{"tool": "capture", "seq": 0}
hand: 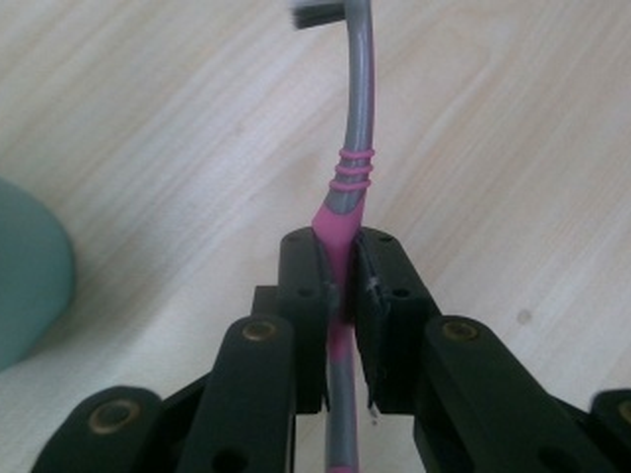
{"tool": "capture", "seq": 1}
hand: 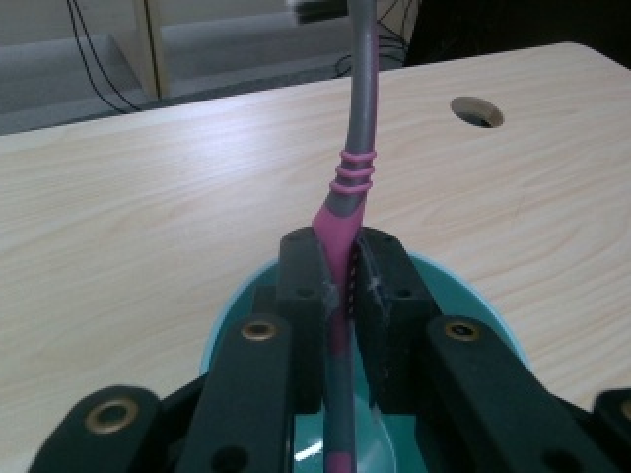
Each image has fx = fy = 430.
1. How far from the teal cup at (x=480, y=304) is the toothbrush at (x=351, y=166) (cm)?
It's about 6.6cm.
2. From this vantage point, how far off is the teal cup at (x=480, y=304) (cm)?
The teal cup at (x=480, y=304) sits about 12.9cm away.
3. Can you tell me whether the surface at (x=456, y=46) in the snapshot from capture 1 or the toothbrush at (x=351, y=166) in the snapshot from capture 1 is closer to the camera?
The toothbrush at (x=351, y=166) in the snapshot from capture 1, it seems.
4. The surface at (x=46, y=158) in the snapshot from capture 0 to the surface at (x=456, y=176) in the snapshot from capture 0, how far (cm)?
Approximately 16.4cm.
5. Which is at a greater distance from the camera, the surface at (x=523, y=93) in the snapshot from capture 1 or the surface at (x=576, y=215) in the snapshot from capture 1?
The surface at (x=523, y=93) in the snapshot from capture 1, by depth.
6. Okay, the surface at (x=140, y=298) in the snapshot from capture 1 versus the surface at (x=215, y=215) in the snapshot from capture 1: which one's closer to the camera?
the surface at (x=140, y=298) in the snapshot from capture 1
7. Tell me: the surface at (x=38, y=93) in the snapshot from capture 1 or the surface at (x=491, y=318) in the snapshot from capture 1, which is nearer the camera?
The surface at (x=491, y=318) in the snapshot from capture 1, I think.
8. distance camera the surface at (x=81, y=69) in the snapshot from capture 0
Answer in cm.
Looks like 16.4cm.
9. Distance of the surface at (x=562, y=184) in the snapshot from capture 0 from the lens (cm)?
18.8cm, roughly.
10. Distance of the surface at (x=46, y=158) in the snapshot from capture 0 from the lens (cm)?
That's 16.0cm.
